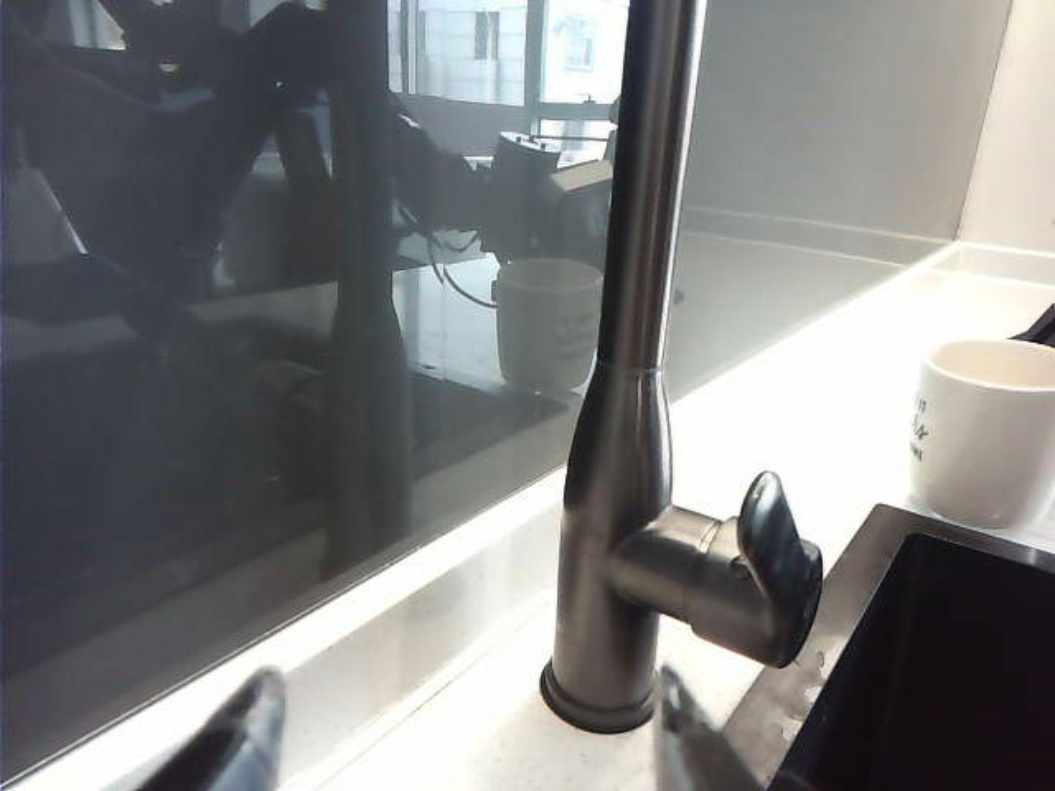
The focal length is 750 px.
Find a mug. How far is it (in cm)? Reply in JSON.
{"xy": [983, 424], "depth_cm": 43.3}
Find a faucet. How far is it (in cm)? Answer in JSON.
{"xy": [719, 585], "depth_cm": 24.5}
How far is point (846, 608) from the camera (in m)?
0.371
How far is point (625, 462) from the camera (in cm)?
26.3
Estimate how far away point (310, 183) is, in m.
0.224
